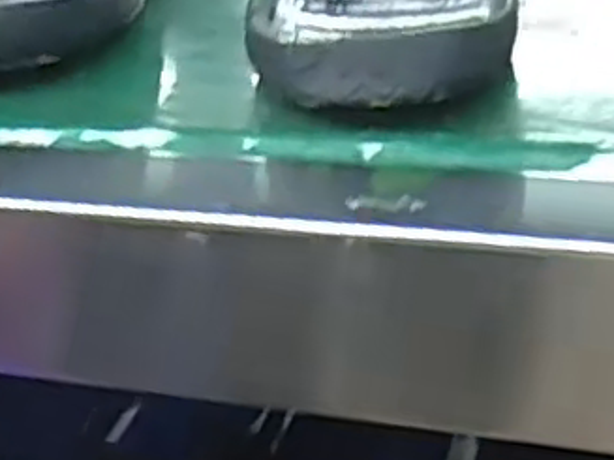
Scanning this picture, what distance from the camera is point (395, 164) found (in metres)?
0.37

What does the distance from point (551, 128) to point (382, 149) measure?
0.06 m

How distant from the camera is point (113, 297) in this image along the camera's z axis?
1.07 meters

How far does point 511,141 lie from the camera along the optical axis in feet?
1.16

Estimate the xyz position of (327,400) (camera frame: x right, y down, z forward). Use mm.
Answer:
(16, 128, 847)

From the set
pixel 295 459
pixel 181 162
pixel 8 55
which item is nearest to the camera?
pixel 8 55

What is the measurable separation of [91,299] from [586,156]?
778 mm

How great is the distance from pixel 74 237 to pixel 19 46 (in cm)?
59.3

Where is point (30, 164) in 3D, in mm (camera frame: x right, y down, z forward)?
(-117, -28, 486)

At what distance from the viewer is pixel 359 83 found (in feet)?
1.16

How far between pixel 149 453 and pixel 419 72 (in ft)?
1.54

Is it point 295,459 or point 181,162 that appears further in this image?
point 295,459

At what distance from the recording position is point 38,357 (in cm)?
104.4

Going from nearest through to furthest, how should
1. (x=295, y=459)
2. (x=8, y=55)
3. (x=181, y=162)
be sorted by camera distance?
(x=8, y=55), (x=181, y=162), (x=295, y=459)

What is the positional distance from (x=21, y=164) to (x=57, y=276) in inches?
22.09

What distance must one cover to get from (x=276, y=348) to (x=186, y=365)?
0.283 ft

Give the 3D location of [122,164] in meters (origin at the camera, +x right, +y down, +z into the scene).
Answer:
(-0.080, -0.029, 0.497)

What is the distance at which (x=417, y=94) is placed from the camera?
354 mm

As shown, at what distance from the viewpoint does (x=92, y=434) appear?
0.73 meters

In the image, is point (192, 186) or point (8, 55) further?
point (192, 186)

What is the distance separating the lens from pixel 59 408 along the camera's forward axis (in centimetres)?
73.5

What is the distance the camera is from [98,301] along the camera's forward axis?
3.487 ft
